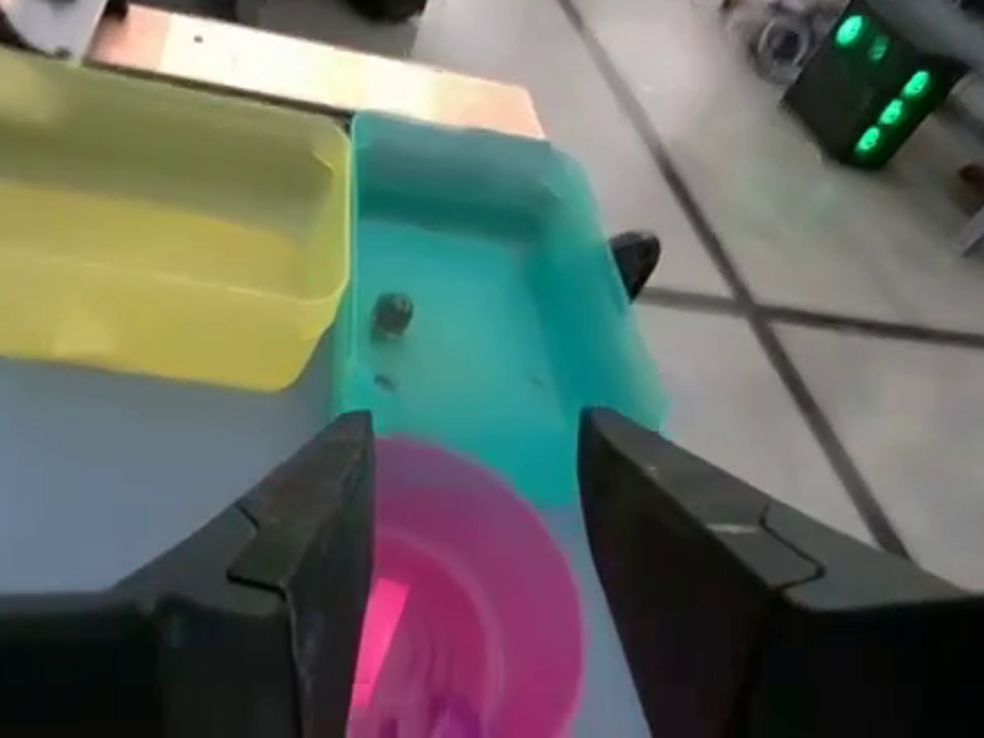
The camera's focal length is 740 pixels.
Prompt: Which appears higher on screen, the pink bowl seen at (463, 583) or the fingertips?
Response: The fingertips

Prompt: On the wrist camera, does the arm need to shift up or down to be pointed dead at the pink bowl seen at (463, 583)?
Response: Down

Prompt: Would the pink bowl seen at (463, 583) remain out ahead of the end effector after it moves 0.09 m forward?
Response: Yes

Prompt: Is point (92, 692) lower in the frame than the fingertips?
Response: Yes

